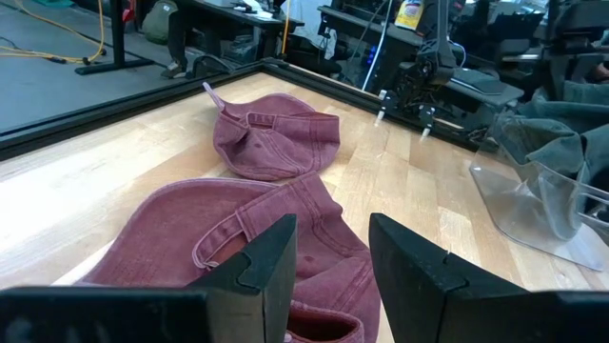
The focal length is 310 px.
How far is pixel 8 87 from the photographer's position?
170.5cm

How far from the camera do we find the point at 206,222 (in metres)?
0.274

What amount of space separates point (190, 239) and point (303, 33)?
7.306ft

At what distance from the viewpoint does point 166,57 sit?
8.857 ft

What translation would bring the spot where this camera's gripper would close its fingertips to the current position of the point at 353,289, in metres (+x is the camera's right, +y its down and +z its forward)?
(0.023, 0.064, 0.113)

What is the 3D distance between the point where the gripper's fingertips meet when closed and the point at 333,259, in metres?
0.189

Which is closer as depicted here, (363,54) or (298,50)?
(363,54)

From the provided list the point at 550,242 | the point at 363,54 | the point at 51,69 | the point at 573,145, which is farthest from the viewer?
the point at 51,69

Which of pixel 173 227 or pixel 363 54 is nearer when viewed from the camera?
pixel 173 227

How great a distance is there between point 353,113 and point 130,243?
539 millimetres

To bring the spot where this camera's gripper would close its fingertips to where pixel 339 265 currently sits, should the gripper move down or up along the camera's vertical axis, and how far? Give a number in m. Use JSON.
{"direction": "down", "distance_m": 0.053}

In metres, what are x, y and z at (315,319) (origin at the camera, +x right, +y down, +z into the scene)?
(0.006, 0.098, 0.207)

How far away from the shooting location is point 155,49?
2.797 m

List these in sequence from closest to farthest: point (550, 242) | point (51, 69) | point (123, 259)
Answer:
point (123, 259)
point (550, 242)
point (51, 69)

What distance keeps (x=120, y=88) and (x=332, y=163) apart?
2.140 meters

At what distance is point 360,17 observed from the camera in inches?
46.82

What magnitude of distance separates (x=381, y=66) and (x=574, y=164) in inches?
32.97

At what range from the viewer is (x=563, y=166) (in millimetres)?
380

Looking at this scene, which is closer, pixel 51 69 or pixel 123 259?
pixel 123 259

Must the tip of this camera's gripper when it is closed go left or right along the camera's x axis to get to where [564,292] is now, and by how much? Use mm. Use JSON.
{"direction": "right", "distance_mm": 21}

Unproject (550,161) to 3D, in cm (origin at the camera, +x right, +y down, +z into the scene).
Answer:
(30.8, -1.6, 38.6)

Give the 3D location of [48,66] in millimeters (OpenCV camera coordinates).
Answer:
(-1733, -723, 2036)

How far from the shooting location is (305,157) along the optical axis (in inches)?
16.71

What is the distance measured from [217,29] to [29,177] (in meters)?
2.469

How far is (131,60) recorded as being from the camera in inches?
94.41

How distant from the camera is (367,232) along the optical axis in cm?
34.9

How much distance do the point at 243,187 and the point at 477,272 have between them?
0.251 metres
